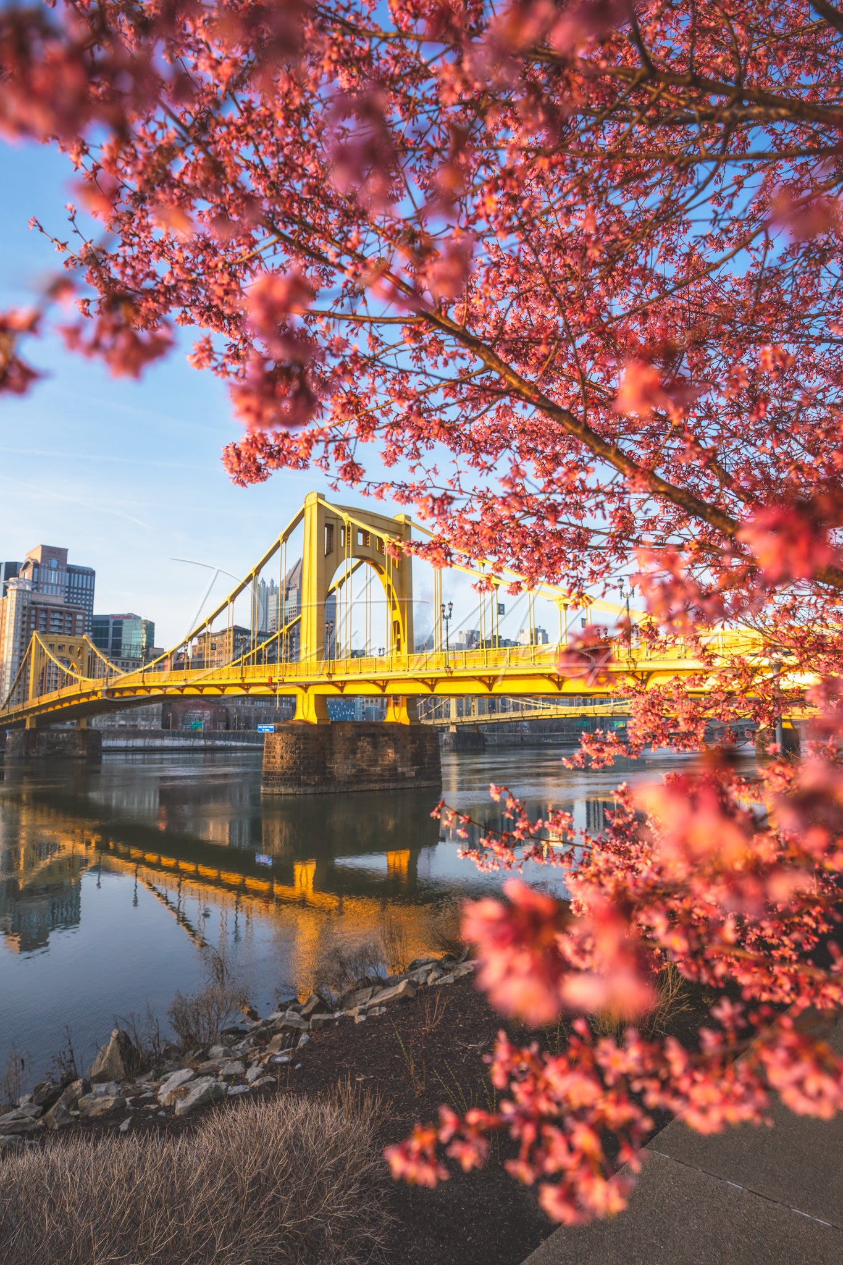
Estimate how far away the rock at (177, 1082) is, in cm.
453.9
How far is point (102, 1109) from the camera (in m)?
4.38
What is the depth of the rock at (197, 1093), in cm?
418.8
